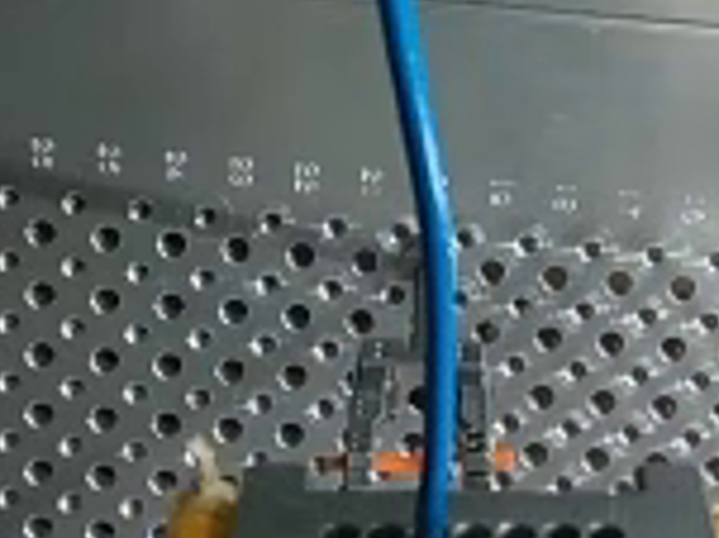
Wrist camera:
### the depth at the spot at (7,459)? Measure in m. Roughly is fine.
Estimated at 0.47 m.

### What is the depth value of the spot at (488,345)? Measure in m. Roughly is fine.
That's 0.45 m.

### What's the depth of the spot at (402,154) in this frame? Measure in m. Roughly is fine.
About 0.44 m from the camera.

